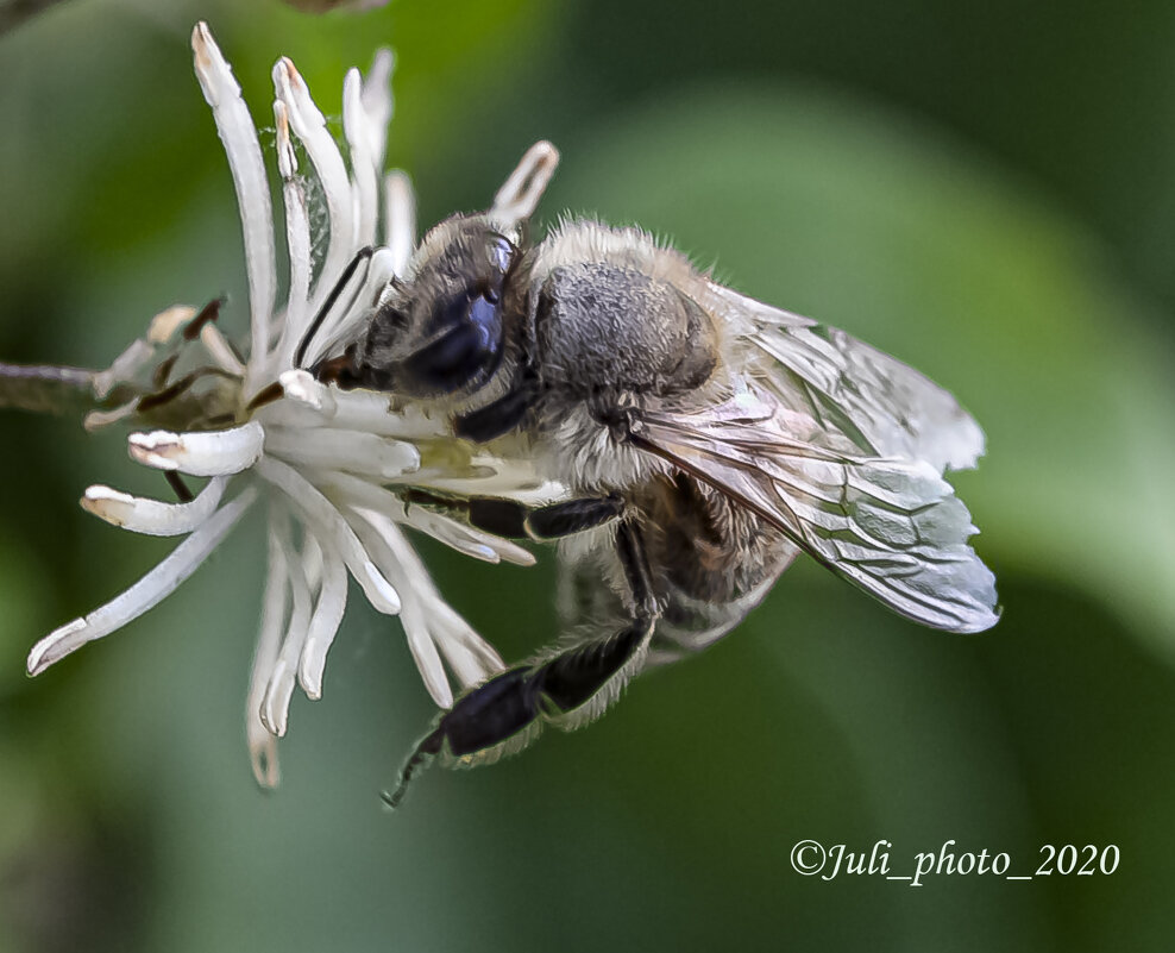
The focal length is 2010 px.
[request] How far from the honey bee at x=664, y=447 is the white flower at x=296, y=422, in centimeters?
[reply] 0.8 cm
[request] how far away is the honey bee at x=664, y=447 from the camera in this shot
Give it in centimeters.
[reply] 4.1 cm
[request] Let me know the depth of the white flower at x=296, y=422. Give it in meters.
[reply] 0.043 m
